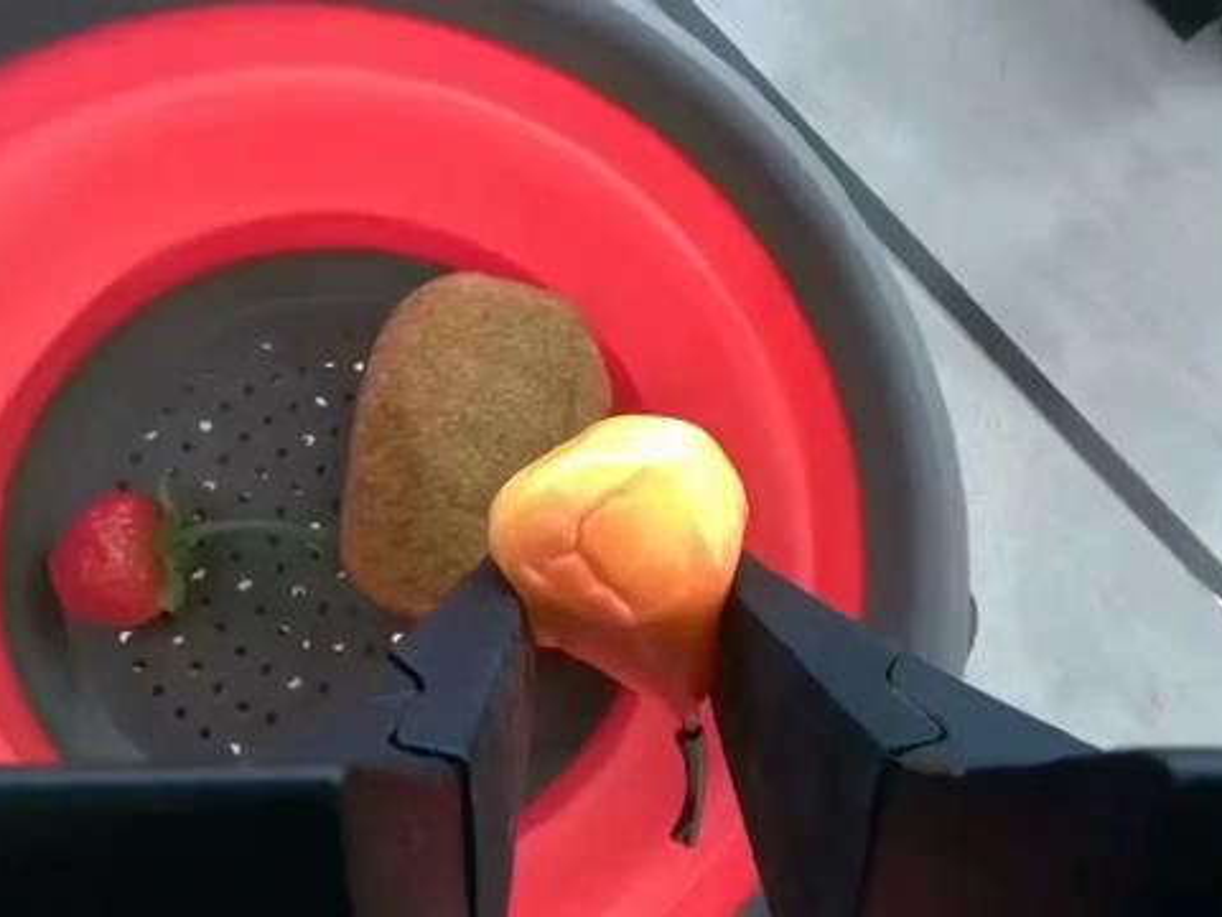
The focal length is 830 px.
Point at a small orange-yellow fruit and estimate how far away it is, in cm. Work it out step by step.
Position in the image: (619, 551)
Endpoints: (585, 661), (642, 415)
Span in pixels = √((642 - 585)² + (661 - 415)²) = 253 px
Real span ≈ 2.9 cm
Depth = focal length × real span / span in pixels = 830 × 2.9 / 253 = 9.5 cm
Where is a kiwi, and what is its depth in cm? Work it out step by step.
Position in the image: (467, 419)
Endpoints: (342, 542), (559, 296)
Span in pixels = √((559 - 342)² + (542 - 296)²) = 328 px
Real span ≈ 6.3 cm
Depth = focal length × real span / span in pixels = 830 × 6.3 / 328 = 15.9 cm
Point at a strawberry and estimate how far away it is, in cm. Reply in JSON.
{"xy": [110, 559], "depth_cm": 16.1}
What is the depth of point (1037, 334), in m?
1.59
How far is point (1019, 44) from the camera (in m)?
1.81
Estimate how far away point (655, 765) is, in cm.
16.0
